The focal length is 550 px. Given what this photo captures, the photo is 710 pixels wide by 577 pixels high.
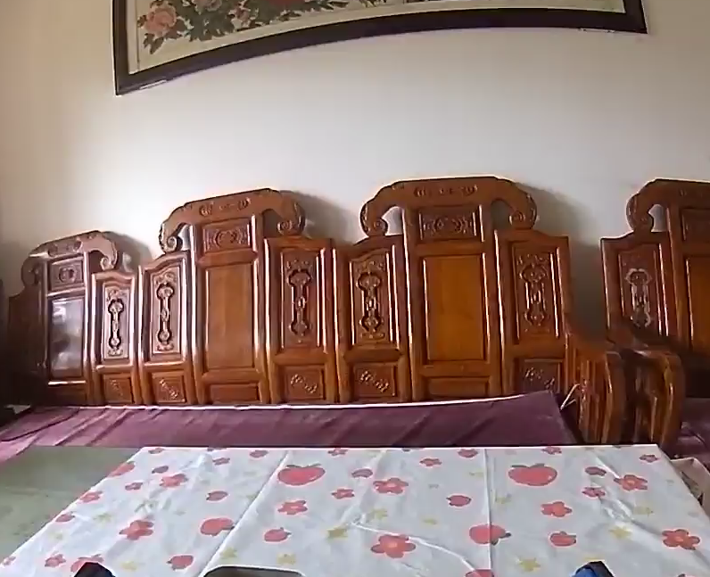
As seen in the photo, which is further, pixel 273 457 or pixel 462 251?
pixel 462 251

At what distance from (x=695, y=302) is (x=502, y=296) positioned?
1.963 ft

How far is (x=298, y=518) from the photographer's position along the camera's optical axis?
72.6 cm

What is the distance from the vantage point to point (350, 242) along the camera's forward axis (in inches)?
67.86

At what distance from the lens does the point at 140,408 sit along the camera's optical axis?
5.667ft

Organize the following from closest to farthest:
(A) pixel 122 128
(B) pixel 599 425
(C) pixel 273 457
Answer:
1. (C) pixel 273 457
2. (B) pixel 599 425
3. (A) pixel 122 128

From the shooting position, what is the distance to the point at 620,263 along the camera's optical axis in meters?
1.494

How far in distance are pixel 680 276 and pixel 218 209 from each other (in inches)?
57.25

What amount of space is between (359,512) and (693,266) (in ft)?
4.238

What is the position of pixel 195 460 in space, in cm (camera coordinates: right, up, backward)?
(-30.0, -31.4, -96.0)

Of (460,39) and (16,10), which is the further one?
(16,10)

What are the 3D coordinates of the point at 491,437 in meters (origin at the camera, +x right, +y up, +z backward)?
(0.324, -0.340, -1.227)

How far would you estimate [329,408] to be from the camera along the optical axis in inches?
60.52

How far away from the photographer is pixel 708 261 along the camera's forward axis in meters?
1.419

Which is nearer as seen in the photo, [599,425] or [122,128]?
[599,425]

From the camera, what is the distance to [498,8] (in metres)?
1.541

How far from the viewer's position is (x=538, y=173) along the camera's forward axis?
1.588m

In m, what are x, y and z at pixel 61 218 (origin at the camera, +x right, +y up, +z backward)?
(-1.143, 0.330, -1.959)

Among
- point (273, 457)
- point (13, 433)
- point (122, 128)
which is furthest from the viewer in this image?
point (122, 128)

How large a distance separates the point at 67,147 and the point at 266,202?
3.011 ft

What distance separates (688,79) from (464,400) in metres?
1.277

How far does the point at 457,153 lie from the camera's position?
5.369ft

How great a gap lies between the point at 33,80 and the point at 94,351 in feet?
4.010
